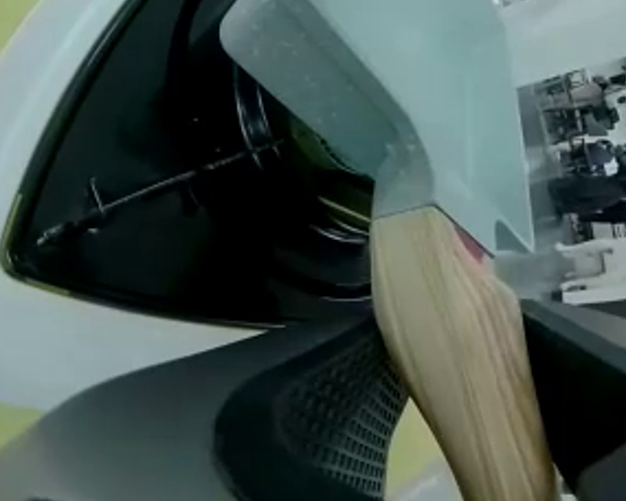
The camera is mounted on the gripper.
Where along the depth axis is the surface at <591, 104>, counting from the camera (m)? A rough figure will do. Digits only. 2.90
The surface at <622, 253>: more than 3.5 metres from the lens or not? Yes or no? no
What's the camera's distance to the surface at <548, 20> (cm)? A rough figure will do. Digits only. 67
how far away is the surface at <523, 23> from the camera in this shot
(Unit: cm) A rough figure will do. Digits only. 74
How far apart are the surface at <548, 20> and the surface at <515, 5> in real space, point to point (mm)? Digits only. 162
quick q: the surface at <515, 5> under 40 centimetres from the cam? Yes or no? no
